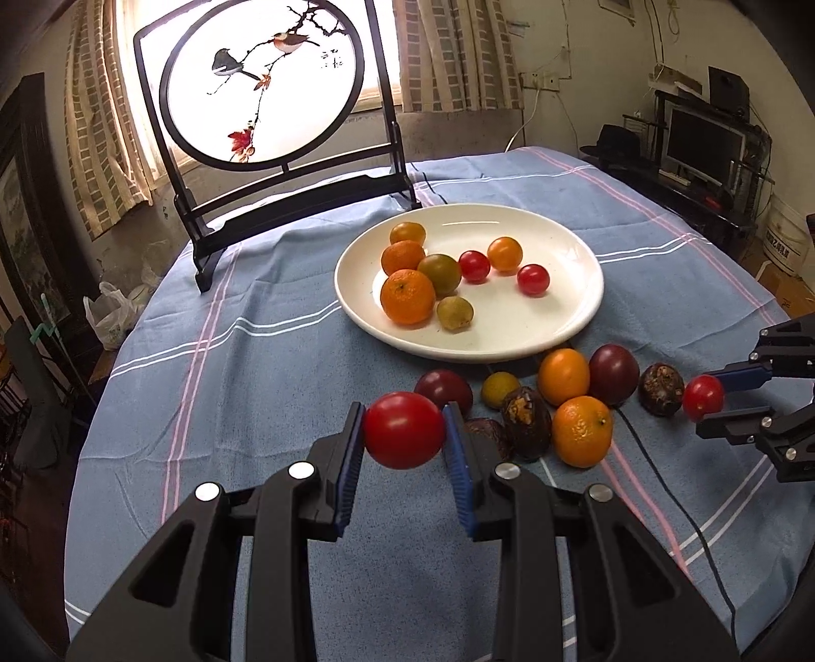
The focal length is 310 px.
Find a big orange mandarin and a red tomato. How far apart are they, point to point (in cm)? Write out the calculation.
Big orange mandarin: pixel (408, 295), depth ≈ 24.3 cm
Red tomato: pixel (403, 426), depth ≈ 10.3 cm
Gap across the image ≈ 6.2 cm
Depth gap = 24.3 − 10.3 = 14.0 cm
Straight-line distance = √(gap across the image² + depth gap²) = √(6.2² + 14.0²) = 15.3 cm
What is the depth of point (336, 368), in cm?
24.8
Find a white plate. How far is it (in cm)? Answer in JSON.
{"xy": [513, 325], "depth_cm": 25.0}
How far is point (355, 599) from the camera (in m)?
0.123
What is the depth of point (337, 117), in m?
0.372
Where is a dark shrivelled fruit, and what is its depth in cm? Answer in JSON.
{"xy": [660, 389], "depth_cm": 16.6}
